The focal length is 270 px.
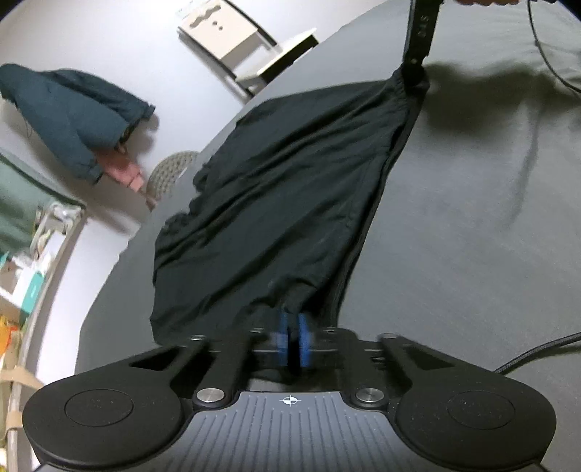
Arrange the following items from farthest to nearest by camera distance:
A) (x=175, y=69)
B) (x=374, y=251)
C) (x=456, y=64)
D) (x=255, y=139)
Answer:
1. (x=175, y=69)
2. (x=255, y=139)
3. (x=456, y=64)
4. (x=374, y=251)

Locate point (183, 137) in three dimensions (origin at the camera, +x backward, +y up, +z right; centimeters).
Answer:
(-138.7, 66.7, -62.2)

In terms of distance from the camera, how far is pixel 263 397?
0.06 metres

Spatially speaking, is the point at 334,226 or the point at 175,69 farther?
the point at 175,69

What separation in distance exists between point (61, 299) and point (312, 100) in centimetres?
81.1

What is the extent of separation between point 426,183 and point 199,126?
1553 mm

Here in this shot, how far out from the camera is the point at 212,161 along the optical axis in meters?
0.38

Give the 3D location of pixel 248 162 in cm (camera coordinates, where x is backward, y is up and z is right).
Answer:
(-28.9, 10.1, -4.7)

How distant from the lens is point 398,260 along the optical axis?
14.4 centimetres

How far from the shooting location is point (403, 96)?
20.0 centimetres

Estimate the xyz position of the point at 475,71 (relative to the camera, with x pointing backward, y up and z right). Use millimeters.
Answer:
(-170, 170, 170)

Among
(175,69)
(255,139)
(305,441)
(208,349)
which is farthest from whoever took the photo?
(175,69)

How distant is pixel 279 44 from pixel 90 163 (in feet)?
3.89

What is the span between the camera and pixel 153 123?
1.26 meters

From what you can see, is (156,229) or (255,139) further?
(156,229)

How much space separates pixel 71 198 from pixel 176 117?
742mm

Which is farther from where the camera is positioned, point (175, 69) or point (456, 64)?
point (175, 69)

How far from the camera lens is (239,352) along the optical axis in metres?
0.08

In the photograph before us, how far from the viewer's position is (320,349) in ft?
0.31

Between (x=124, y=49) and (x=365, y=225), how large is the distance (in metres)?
1.64

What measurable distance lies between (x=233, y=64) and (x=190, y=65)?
0.812 ft

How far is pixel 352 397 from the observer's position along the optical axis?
5.9cm

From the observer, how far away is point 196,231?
0.28m
